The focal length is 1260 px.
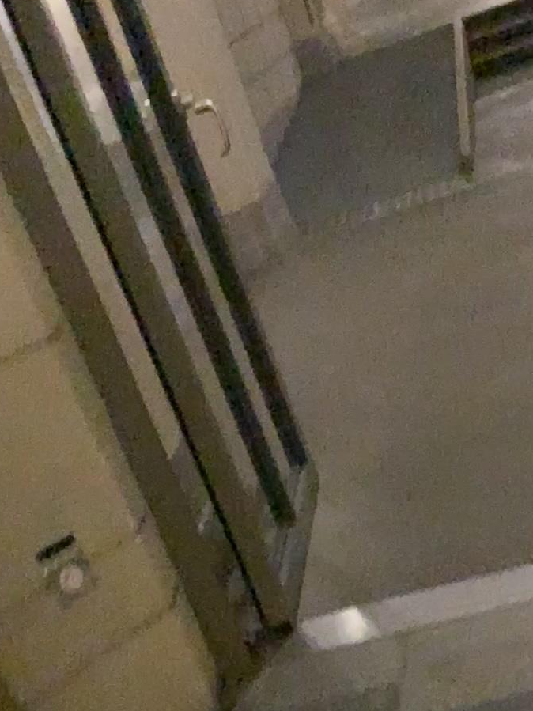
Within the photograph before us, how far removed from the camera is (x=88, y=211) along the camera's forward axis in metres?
2.47

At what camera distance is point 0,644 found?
224 cm

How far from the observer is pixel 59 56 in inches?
97.0

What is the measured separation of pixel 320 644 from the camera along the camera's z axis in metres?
2.59

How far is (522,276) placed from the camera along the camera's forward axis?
15.4 ft

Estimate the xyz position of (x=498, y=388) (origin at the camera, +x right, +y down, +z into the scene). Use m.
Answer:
(0.68, 0.10, 3.65)

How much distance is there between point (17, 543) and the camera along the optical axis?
7.38 feet

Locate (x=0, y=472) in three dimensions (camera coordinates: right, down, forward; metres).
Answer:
(-0.47, 0.21, 2.23)

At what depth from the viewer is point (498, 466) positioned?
3.13m

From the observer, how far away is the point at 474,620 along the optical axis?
2.47 metres

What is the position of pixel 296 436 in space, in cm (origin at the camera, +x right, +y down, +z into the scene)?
(9, 24, 366)

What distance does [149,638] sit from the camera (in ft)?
7.90
